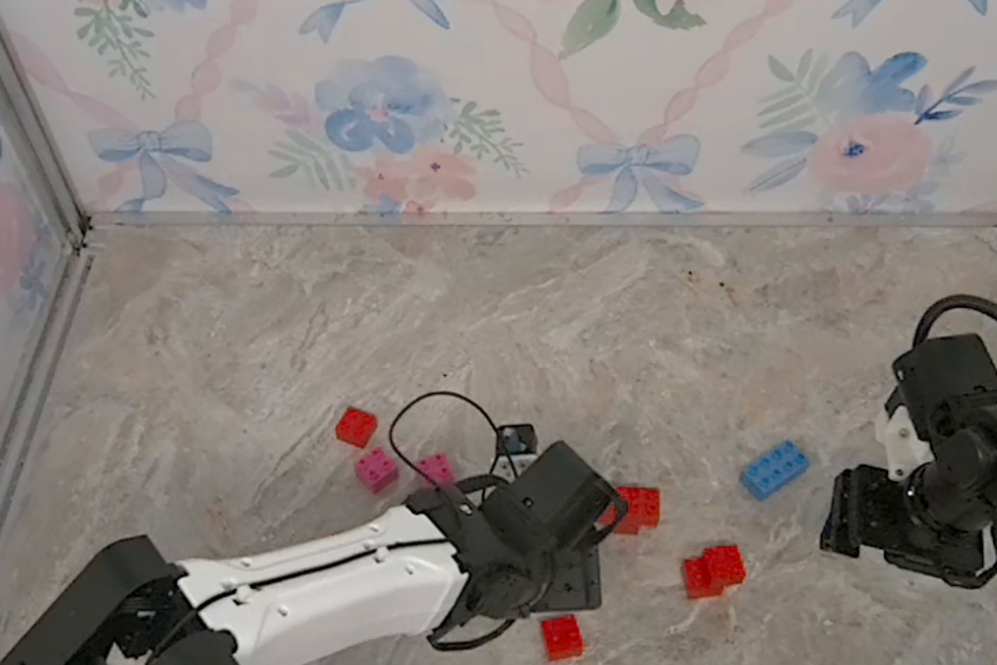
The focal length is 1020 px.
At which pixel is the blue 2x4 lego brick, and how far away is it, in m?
(774, 470), 0.993 m
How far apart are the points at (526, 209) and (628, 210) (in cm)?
12.7
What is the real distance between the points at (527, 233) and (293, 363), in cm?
32.3
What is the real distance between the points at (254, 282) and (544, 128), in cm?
37.8
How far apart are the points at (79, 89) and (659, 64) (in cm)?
63.6
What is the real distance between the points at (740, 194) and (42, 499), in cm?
85.0
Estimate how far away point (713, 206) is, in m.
1.269
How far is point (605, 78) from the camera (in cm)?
111.6
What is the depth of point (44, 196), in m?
1.192
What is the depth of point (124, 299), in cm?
116.2
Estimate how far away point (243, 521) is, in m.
0.979
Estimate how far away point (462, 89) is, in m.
1.133
